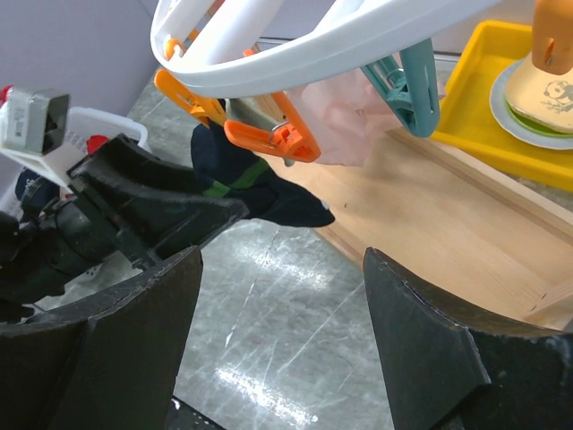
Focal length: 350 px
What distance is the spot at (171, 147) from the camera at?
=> Roughly 77.7cm.
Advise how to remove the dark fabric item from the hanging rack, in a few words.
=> Squeeze the clip open, then pull gently.
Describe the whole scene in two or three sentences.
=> A white plastic hanging rack with colored clips is seen from above, with dark and pale pink fabric items near the clips. Black gripper parts reach in from the left and the bottom edge. Below are a shiny grey floor, a light wooden surface and a yellow container holding round items.
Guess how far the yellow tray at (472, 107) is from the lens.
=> Roughly 59.9cm.
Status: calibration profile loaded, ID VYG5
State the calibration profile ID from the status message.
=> VYG5
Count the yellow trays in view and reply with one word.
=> One
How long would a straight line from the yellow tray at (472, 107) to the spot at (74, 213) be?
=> Roughly 60.6cm.
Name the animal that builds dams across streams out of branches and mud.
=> The beaver
